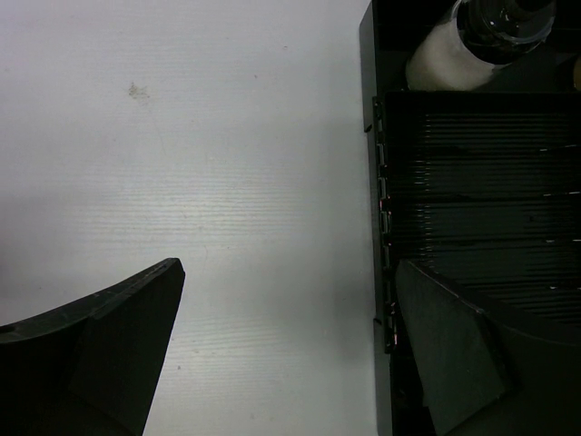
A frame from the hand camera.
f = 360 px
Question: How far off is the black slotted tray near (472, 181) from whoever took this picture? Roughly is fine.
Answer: 333 mm

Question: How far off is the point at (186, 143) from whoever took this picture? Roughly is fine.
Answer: 318 mm

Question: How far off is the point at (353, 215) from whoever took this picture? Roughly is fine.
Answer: 328 mm

